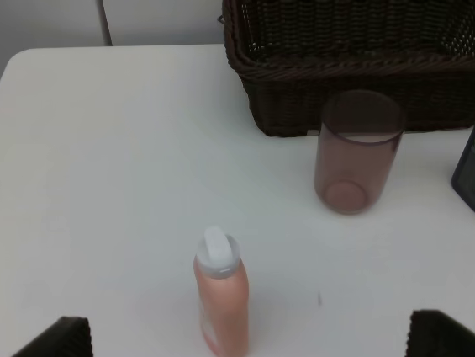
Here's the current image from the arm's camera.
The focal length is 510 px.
Input: Gripper needs to go left or right to reach the pink bottle?
Output: left
